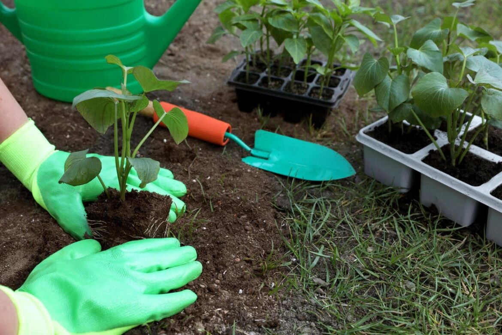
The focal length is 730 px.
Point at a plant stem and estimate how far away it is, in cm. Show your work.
Location: (116, 144)
Edge pixels: (115, 102), (119, 184)
Apparent size = sqrt((119 - 115)^2 + (184 - 102)^2) = 82 px
Actual size ≈ 8.0 cm
Distance from the camera = focal length * actual size / apparent size = 730 * 8.0 / 82 = 71.2 cm
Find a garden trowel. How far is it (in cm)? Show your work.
Location: (267, 148)
Edge pixels: (108, 88), (351, 175)
Apparent size = sqrt((351 - 108)^2 + (175 - 88)^2) = 258 px
Actual size ≈ 31.3 cm
Distance from the camera = focal length * actual size / apparent size = 730 * 31.3 / 258 = 88.6 cm
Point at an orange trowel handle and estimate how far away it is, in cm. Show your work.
Location: (201, 126)
Edge pixels: (160, 103), (227, 139)
Apparent size = sqrt((227 - 160)^2 + (139 - 103)^2) = 76 px
Actual size ≈ 9.4 cm
Distance from the camera = focal length * actual size / apparent size = 730 * 9.4 / 76 = 90.3 cm
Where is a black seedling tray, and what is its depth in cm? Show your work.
Location: (286, 97)
Edge pixels: (228, 83), (344, 94)
Apparent size = sqrt((344 - 228)^2 + (94 - 83)^2) = 117 px
Actual size ≈ 15.3 cm
Distance from the camera = focal length * actual size / apparent size = 730 * 15.3 / 117 = 95.5 cm
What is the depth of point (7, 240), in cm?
76.2
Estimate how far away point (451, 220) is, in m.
0.816
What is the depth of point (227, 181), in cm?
85.4
